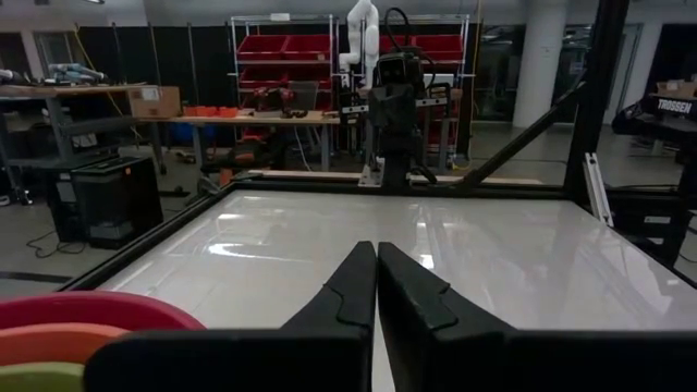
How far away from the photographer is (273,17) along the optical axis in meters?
3.93

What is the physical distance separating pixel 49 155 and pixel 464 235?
155.19 inches

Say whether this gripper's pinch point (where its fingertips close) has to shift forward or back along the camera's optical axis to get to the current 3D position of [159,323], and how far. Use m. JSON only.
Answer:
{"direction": "forward", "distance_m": 0.103}

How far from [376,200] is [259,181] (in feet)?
0.95

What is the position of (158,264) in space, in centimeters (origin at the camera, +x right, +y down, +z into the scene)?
(-26.8, 8.9, 48.7)

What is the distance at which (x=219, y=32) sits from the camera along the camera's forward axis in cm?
387.7

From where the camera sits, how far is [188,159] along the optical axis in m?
3.94

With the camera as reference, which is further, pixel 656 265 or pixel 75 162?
pixel 75 162

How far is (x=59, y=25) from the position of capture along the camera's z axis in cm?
392.9

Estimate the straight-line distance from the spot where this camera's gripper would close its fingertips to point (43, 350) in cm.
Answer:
22.9

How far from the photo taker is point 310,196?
76.4 cm

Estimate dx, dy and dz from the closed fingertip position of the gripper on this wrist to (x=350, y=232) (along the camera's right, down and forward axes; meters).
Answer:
(-0.012, 0.036, 0.480)

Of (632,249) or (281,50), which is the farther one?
(281,50)

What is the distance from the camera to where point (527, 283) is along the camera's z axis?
441mm

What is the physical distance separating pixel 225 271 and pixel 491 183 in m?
0.61

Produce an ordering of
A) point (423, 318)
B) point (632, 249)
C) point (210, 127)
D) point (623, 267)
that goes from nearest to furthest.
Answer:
point (423, 318) < point (623, 267) < point (632, 249) < point (210, 127)

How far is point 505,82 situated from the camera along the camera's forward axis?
4.62 metres

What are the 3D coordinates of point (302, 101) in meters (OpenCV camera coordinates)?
(-0.451, -0.898, 3.235)

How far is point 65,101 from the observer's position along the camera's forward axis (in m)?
3.39

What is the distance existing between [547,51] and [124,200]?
4.86m

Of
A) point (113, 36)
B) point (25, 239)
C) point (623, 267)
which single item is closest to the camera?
point (623, 267)

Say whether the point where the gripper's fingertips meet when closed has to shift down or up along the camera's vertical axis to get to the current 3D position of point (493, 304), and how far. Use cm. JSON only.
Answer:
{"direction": "down", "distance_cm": 10.0}

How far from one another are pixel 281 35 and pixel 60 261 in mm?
3029

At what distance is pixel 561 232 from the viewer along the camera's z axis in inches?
22.90

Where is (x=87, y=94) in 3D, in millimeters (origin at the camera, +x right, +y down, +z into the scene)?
(-2429, -972, 3212)

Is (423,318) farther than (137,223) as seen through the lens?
No

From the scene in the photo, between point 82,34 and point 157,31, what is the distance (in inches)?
35.83
